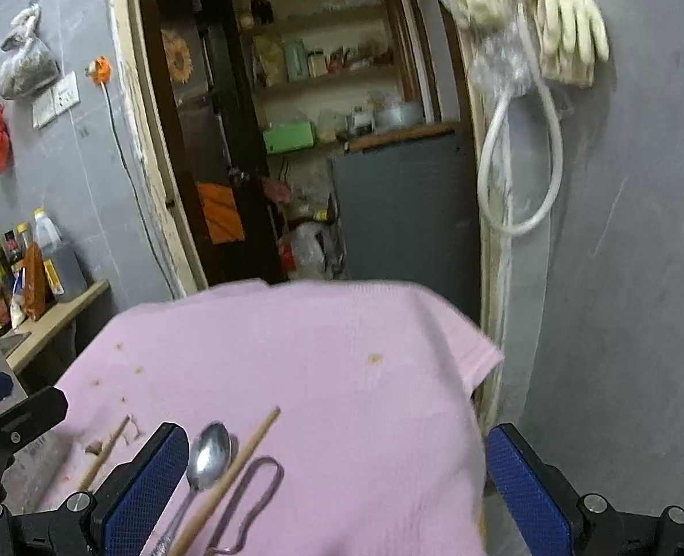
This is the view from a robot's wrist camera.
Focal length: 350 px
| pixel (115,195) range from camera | 27.0 inches |
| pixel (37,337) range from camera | 20.9 inches |
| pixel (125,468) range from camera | 2.7 inches |
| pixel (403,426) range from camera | 9.5 inches |
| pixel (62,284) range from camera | 26.2 inches |
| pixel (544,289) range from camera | 28.7 inches |
